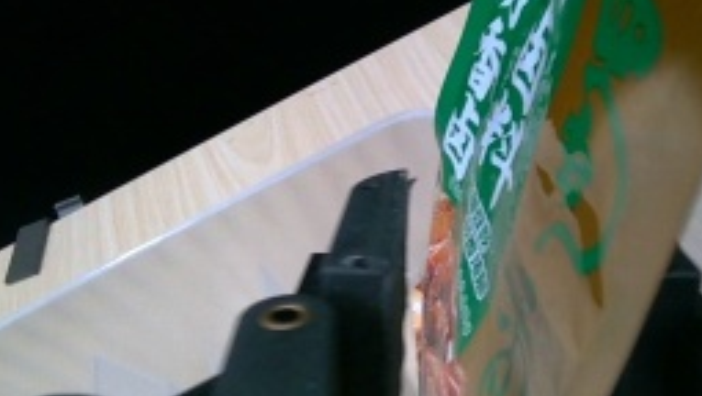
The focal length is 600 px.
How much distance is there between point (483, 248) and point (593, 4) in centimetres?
7.7

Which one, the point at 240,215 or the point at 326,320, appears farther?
the point at 240,215

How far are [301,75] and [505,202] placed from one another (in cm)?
80.3

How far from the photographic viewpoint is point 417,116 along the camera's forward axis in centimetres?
22.9

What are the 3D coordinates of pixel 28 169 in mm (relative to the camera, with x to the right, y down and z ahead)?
(-405, -38, 814)

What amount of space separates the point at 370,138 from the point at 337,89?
176 millimetres

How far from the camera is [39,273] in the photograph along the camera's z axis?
0.395m

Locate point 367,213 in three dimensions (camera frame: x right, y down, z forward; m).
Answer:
(0.003, 0.002, 0.089)

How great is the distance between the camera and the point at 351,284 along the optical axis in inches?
2.89

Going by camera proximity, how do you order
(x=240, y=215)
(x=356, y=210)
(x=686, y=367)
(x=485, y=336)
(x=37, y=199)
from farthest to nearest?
(x=37, y=199) → (x=240, y=215) → (x=485, y=336) → (x=356, y=210) → (x=686, y=367)

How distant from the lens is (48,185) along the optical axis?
83.7 cm

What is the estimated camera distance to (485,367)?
12.9cm

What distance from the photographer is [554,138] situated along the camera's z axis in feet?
0.304

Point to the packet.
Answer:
[560,122]

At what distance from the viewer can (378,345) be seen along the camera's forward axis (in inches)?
2.91

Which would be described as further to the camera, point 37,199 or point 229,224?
point 37,199

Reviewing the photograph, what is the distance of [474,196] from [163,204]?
0.277 m

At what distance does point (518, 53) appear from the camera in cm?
14.3
